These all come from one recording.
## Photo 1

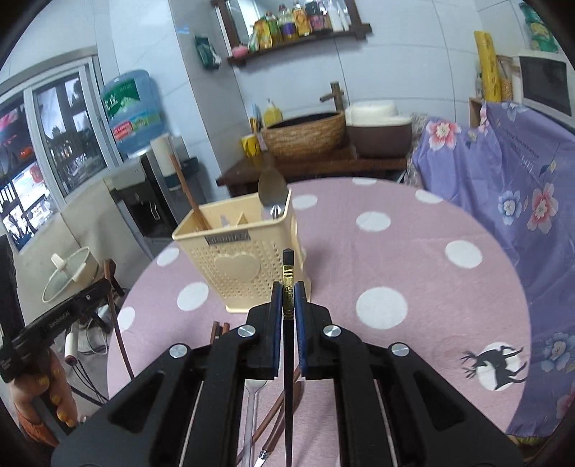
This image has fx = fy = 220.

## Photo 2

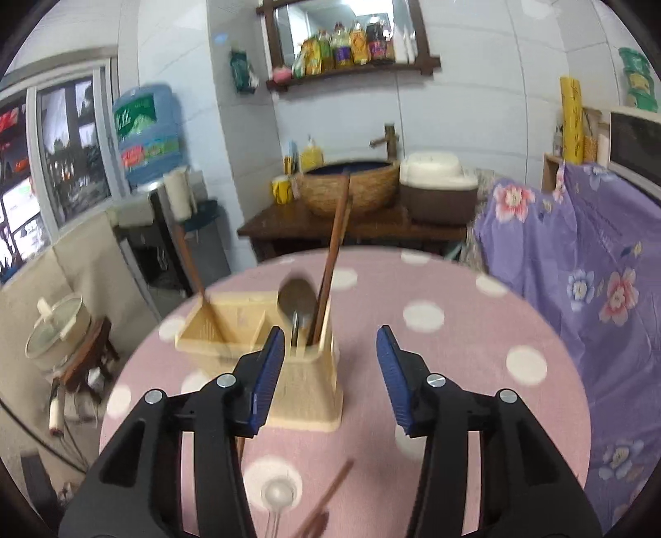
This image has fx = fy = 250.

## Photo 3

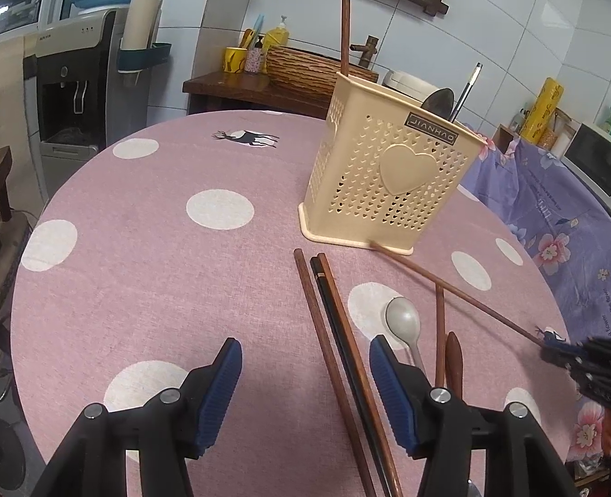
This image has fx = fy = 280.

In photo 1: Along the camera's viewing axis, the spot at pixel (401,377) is 5.0 cm out.
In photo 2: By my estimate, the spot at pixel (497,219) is 60.1 cm from the camera.
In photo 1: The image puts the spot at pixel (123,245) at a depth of 93.4 cm.
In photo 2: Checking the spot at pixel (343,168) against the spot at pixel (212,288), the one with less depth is the spot at pixel (212,288).
